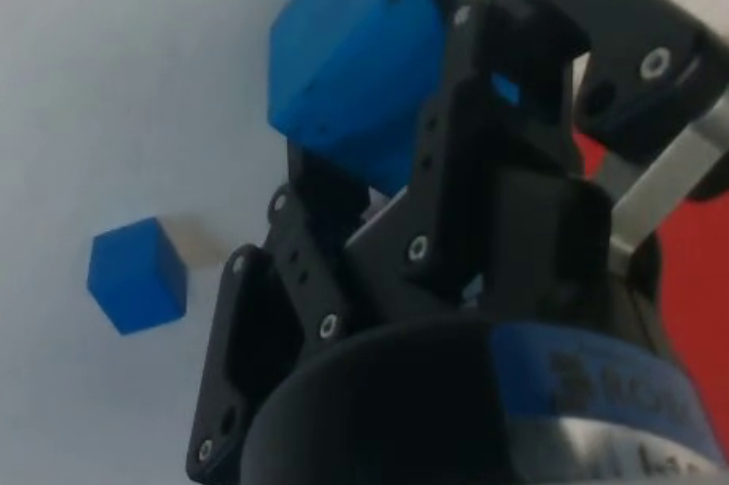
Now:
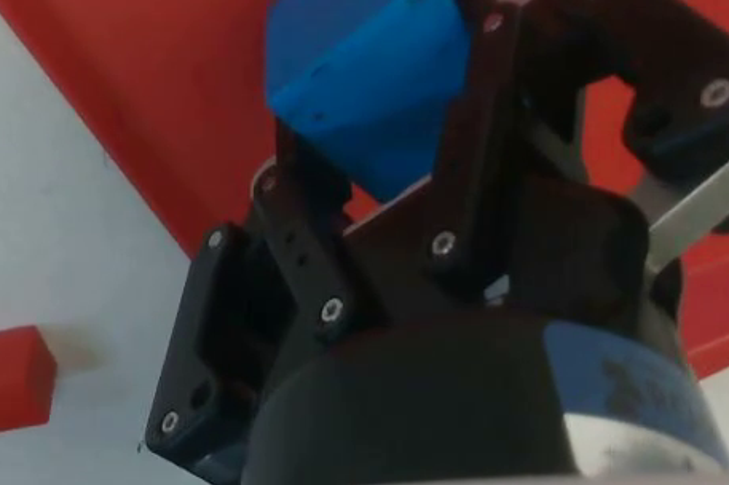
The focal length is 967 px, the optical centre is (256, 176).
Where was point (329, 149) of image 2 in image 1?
moved
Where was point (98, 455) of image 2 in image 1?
out of view
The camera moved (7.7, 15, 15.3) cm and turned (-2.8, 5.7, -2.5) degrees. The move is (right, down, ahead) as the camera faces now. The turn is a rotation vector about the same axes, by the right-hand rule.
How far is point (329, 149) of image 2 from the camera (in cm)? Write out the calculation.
Match in image 1: it moved, so can't triangulate
Depth ≈ 23.1 cm
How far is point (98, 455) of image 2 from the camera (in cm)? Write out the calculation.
Match in image 1: out of view, so can't triangulate
Depth ≈ 46.3 cm
